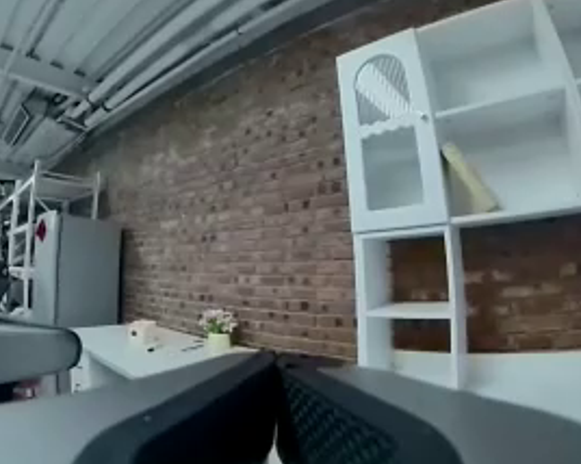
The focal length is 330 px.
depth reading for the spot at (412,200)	0.94 meters
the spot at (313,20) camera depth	1.57 meters
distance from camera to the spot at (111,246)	2.39 meters
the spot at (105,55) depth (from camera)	2.34 meters
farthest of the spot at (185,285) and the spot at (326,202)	the spot at (185,285)
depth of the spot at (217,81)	1.99 meters
